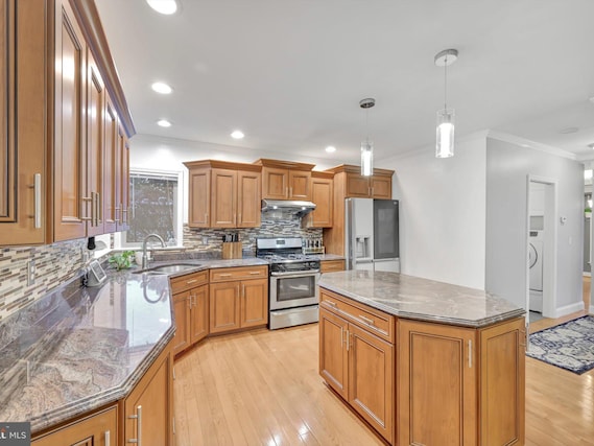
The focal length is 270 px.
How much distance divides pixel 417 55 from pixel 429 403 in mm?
2162

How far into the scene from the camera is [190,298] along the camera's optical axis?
2.88 metres

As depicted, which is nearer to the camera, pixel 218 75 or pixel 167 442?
pixel 167 442

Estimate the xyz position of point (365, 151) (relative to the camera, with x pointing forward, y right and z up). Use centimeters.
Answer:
(226, 57, 59)

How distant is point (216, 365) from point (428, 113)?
3327 mm

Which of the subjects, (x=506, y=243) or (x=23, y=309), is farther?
(x=506, y=243)

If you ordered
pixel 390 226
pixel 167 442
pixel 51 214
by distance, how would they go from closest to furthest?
1. pixel 51 214
2. pixel 167 442
3. pixel 390 226

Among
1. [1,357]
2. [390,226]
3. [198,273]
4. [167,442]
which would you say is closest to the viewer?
[1,357]

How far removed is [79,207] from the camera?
1.08 m

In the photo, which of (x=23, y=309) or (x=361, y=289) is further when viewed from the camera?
(x=361, y=289)

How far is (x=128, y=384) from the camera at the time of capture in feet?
2.83

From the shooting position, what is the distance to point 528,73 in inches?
82.2

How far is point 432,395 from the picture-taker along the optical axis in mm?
1493

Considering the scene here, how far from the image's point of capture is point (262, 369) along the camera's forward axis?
2586mm

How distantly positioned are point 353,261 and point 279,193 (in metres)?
1.48

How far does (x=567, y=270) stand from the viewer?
4.31 metres

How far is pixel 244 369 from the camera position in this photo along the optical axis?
2.58 m

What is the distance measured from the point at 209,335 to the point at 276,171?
2.32 m

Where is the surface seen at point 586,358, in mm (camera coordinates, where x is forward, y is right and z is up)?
(2862, 2998, -1408)

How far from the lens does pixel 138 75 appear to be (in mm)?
2103

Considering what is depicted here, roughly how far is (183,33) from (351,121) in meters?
1.92

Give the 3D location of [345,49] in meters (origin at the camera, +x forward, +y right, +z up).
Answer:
(1.79, 0.32, 1.14)

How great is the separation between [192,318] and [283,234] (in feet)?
6.15
